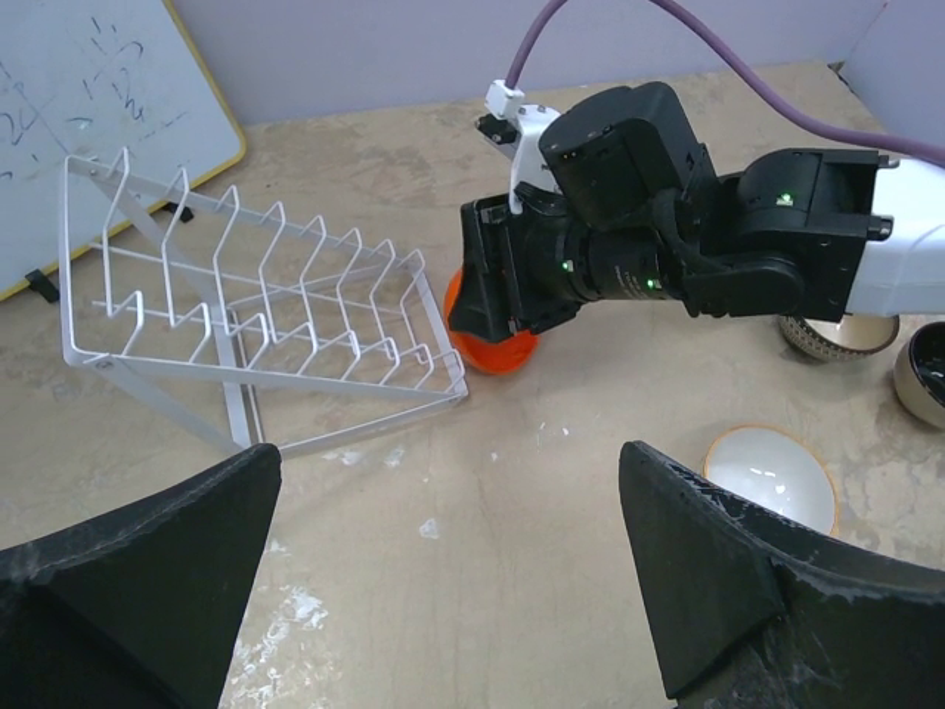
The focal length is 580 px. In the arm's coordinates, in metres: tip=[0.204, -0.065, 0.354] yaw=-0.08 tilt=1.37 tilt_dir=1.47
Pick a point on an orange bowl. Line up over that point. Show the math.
Orange bowl: pixel (504, 358)
Where the gripper would land: (423, 620)
Error right in the picture ≈ 0.061 m
Error up in the picture ≈ 0.210 m
Picture right, in the arm's axes = (cos(yaw), sin(yaw)) = (cos(-0.08), sin(-0.08)) = (0.997, -0.080)
Picture up, in the arm's axes = (-sin(yaw), cos(yaw)) = (0.080, 0.997)
Move = error right × picture right + error up × picture up = 0.061 × (0.997, -0.080) + 0.210 × (0.080, 0.997) = (0.078, 0.204) m
New position = tip + move = (0.204, -0.065) + (0.078, 0.204) = (0.282, 0.139) m
Length of the move = √(0.078² + 0.204²) = 0.218 m
Lined up to begin with (within 0.02 m)? 0.218 ≥ 0.02, so no
